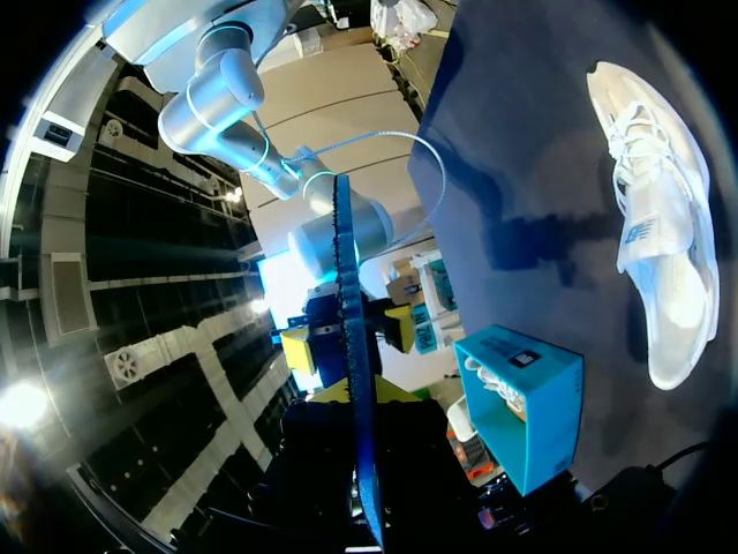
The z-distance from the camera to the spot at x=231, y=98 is 9 inches.
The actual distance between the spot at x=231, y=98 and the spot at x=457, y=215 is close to 25 inches.
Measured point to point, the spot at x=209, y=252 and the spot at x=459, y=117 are 236 inches apart.
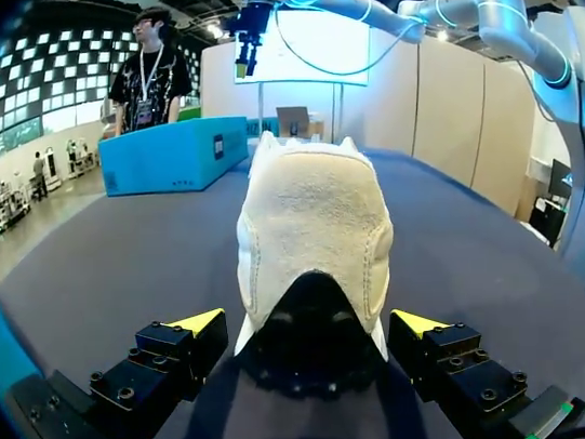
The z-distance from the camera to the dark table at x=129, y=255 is 9 inches.
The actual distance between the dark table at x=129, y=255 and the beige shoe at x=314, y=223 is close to 10 inches.
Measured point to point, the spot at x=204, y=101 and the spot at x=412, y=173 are 103 inches apart.
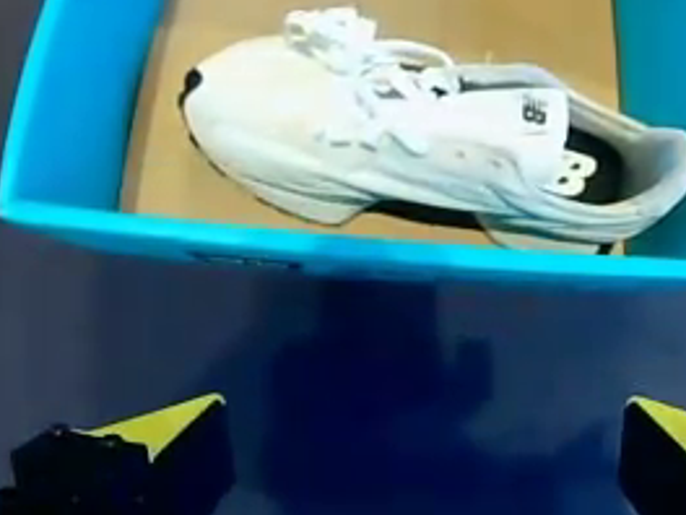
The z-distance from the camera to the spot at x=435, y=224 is 14 inches.
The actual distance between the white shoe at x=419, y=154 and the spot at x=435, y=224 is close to 4 inches.
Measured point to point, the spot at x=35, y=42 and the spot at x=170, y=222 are 4 inches apart.
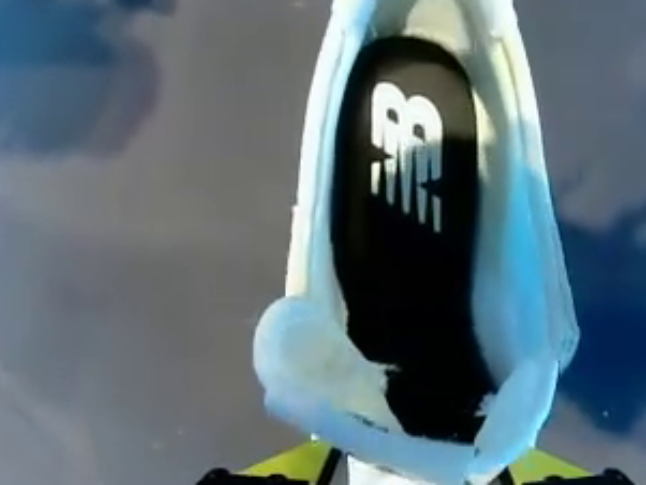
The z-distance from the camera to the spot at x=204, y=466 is 10 inches.
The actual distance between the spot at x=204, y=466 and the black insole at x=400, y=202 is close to 8 inches.
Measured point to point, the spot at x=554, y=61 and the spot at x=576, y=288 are 5 inches apart.
